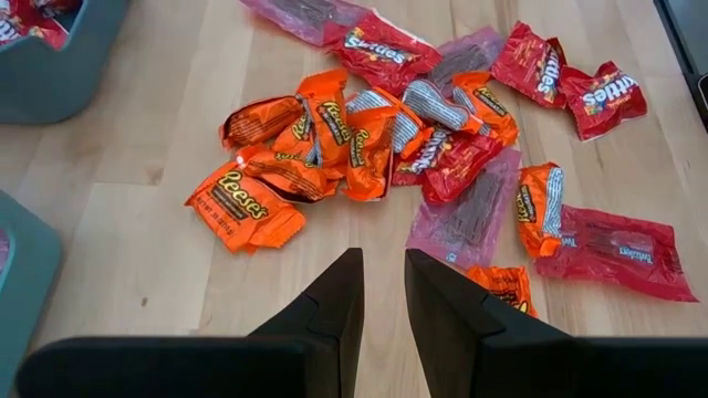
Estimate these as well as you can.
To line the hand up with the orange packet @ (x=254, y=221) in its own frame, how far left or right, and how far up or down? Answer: Left by 80 mm and down by 39 mm
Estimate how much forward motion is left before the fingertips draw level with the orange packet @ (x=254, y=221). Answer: 126 mm
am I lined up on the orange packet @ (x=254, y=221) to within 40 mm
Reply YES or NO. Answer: NO
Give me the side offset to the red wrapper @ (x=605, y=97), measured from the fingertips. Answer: Right by 204 mm
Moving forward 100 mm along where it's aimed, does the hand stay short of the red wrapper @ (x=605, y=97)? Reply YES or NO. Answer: YES
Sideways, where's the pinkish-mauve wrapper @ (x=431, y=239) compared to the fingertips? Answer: Right by 44 mm
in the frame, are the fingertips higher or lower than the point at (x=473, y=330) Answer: Higher
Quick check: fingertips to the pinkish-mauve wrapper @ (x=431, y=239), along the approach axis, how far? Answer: 140 mm
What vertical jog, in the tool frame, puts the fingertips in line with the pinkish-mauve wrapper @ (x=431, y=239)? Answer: Down by 59 mm
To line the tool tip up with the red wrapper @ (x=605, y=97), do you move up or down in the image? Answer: Up
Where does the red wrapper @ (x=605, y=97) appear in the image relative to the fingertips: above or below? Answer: Above
